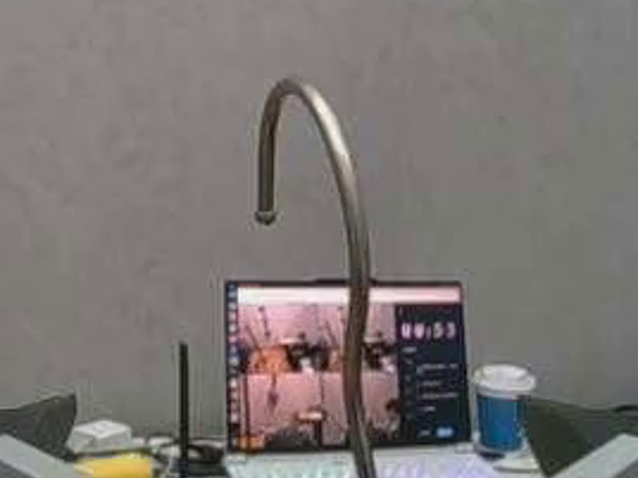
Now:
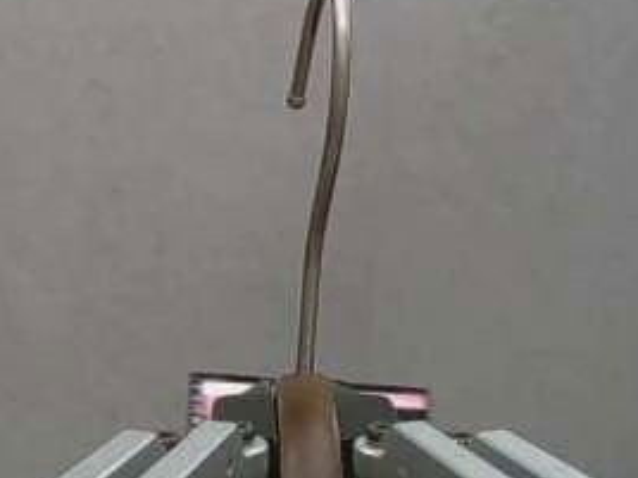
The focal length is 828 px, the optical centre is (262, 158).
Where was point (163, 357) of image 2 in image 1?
[196, 265]
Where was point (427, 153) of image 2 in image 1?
[451, 41]
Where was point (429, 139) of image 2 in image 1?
[452, 26]
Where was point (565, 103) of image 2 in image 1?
out of view
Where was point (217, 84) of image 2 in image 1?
out of view
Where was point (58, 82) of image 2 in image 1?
out of view
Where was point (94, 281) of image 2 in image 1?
[121, 194]
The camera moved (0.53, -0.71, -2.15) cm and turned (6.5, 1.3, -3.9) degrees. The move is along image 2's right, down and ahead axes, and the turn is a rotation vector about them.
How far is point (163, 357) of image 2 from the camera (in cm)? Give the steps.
Same point in image 1: (196, 265)
Lens distortion: small
Corrected for the turn = (196, 265) rotated by (-6.5, -1.3, 3.9) degrees = (165, 357)
Disparity in x = 165 − 163 = 2 px, too small to triangulate
Depth by eye ≈ 114.4 cm
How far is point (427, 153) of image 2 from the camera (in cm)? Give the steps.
Same point in image 1: (451, 41)
Lens distortion: small
Corrected for the turn = (451, 41) rotated by (-6.5, -1.3, 3.9) degrees = (434, 148)
Disparity in x = 434 − 427 = 7 px, too small to triangulate
Depth by eye ≈ 124.3 cm
